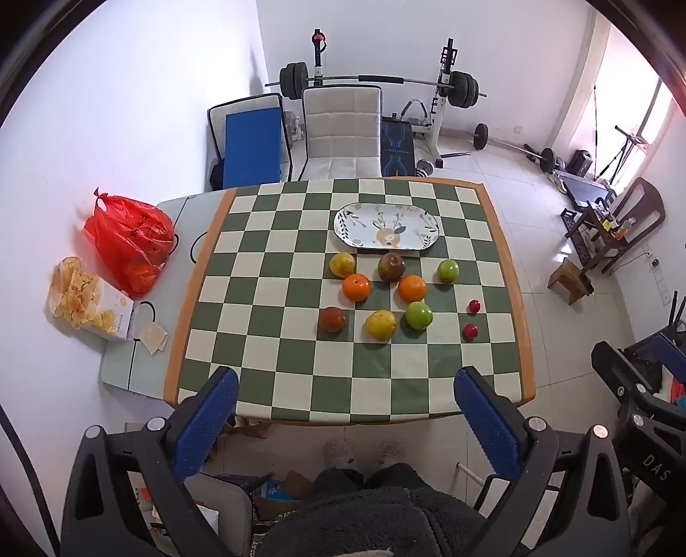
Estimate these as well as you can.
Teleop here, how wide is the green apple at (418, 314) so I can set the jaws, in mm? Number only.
59
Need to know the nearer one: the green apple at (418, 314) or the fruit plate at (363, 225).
green apple
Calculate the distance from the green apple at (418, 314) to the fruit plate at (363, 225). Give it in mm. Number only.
296
